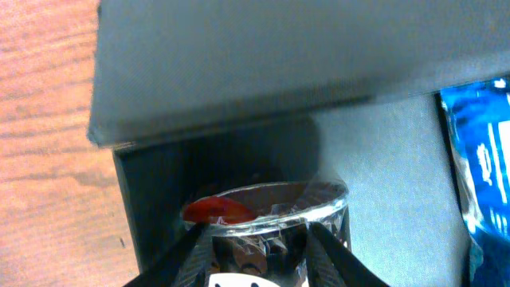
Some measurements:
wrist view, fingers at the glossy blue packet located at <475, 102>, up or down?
up
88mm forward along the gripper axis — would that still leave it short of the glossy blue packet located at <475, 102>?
No
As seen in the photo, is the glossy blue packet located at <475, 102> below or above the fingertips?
Above
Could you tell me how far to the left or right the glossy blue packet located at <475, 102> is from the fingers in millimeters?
105 to the right
